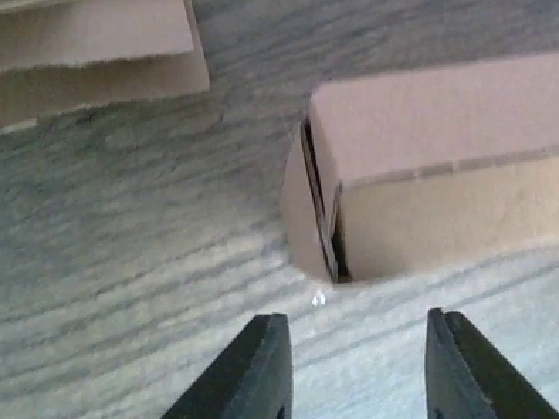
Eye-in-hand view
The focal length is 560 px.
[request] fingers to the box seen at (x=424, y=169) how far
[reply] 0.035 metres
